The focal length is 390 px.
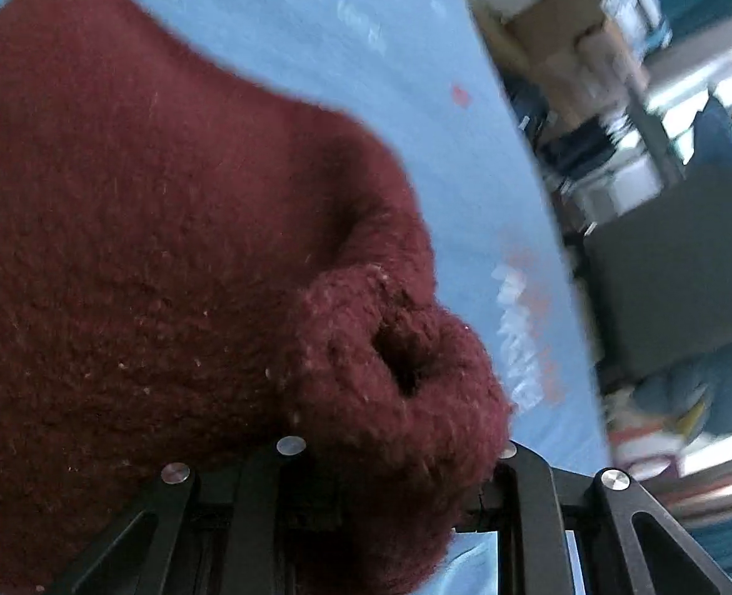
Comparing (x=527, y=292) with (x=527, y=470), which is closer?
(x=527, y=470)

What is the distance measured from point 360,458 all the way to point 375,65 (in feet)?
1.261

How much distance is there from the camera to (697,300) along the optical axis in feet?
2.118

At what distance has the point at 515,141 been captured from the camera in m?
0.514

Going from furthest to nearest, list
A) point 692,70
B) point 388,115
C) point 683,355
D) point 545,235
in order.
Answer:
point 692,70, point 683,355, point 545,235, point 388,115

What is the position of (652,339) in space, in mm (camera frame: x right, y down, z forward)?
(676, 113, 739)

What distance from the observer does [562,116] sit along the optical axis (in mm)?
1485

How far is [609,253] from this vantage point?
857 mm

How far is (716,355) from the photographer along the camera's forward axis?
64.8cm

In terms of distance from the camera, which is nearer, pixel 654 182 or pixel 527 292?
pixel 527 292

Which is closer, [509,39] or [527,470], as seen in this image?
[527,470]

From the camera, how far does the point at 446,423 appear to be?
6.8cm

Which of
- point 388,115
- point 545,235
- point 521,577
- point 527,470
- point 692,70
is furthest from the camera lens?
point 692,70

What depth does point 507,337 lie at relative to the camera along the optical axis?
315 millimetres

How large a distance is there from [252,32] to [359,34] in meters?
0.148

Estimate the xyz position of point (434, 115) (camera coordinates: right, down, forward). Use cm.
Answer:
(7.2, -19.5, 37.9)

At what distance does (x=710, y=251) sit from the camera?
24.46 inches

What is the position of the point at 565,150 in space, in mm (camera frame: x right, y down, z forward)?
(870, -640, 1455)

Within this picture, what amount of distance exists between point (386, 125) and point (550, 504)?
0.320 m

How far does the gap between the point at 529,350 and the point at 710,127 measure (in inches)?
33.88

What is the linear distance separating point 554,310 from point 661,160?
1.172 meters

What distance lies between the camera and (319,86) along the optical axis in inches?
11.00
